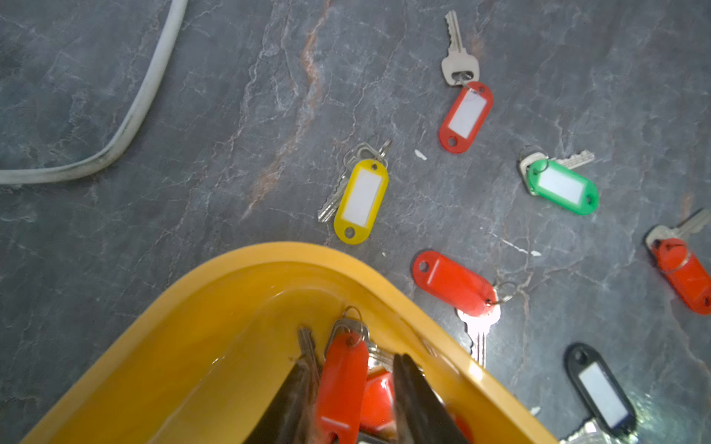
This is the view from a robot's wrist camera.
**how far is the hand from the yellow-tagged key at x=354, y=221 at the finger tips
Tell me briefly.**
That's about 7.1 cm.

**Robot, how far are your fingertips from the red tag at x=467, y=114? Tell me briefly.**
Around 15.1 cm, I'd say.

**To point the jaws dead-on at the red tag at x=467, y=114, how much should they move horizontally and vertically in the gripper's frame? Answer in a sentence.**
It's 7.4 cm right and 7.5 cm up in the gripper's frame.

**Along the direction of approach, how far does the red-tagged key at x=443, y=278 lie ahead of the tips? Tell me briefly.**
About 5.1 cm.

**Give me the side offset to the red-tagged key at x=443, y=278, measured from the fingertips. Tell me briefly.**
5.1 cm right or so.

